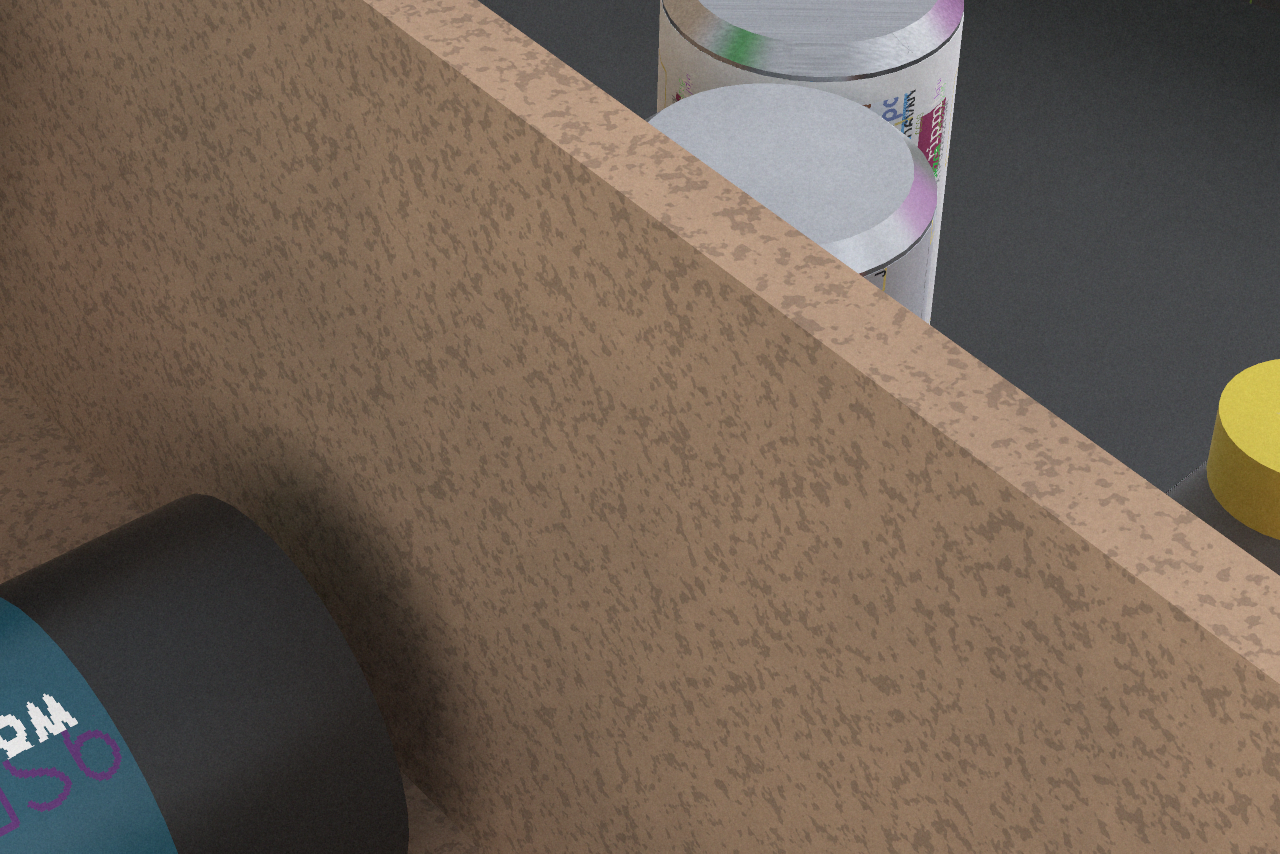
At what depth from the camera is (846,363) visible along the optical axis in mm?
364

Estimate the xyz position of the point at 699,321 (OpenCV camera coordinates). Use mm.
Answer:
(8, -14, 387)

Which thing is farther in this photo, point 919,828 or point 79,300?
point 79,300

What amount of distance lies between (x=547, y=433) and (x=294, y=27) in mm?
75

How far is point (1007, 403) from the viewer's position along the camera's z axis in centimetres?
35.8

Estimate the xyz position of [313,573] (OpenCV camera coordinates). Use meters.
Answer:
(-0.060, 0.027, 0.529)

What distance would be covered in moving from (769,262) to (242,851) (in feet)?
0.457

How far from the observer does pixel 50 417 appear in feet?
1.992

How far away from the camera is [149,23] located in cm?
48.8

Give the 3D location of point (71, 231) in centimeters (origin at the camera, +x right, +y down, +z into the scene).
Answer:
(-11.0, -3.8, 55.5)

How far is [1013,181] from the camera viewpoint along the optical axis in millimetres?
685

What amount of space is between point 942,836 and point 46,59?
0.782 feet

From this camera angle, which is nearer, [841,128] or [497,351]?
[497,351]

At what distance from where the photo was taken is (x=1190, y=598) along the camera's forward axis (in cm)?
33.2

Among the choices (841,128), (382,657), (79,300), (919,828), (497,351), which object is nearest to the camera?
(919,828)

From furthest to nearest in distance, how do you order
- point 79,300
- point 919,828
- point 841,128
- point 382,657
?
point 79,300 > point 382,657 > point 841,128 > point 919,828

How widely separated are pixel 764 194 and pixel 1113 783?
131 mm

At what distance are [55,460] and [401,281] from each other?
17.0cm

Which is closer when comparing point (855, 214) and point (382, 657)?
point (855, 214)

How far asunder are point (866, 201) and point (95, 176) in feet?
0.527

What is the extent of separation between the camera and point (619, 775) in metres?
0.462

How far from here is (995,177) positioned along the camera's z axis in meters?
0.686

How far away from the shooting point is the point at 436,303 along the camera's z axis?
446mm
